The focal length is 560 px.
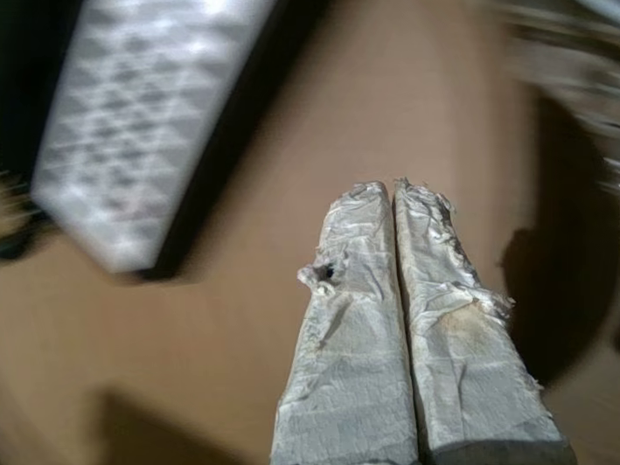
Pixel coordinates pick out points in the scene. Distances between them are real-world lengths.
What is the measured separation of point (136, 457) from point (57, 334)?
0.094 metres

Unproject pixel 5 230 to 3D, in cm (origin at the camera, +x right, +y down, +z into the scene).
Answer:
(-19.9, -0.1, 37.8)

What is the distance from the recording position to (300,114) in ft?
0.870

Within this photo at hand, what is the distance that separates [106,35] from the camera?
0.871ft

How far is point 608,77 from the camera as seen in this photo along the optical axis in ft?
1.514

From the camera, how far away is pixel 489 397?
0.076m

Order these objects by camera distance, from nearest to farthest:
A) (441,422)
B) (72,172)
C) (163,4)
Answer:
(441,422), (163,4), (72,172)

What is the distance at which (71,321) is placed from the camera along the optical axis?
0.357 m

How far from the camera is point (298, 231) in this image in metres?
0.275

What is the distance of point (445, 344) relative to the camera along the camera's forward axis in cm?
8.3

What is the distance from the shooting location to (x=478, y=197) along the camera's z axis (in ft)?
0.798

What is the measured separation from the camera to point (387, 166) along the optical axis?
0.257m

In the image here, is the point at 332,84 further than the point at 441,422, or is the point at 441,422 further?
the point at 332,84

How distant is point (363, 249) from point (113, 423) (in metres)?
0.295

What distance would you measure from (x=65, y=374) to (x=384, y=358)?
0.332 metres

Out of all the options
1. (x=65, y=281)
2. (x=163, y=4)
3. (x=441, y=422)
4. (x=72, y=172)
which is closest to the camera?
(x=441, y=422)

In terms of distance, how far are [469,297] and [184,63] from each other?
0.659 feet

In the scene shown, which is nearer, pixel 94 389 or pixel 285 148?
pixel 285 148

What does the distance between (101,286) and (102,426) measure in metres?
0.085

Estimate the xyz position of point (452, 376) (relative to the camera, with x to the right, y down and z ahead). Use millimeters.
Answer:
(20, 21, 79)

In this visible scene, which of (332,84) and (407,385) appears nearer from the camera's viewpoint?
(407,385)

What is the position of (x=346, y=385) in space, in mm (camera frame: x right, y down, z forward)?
(5, 21, 78)

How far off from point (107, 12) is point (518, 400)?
0.254 m
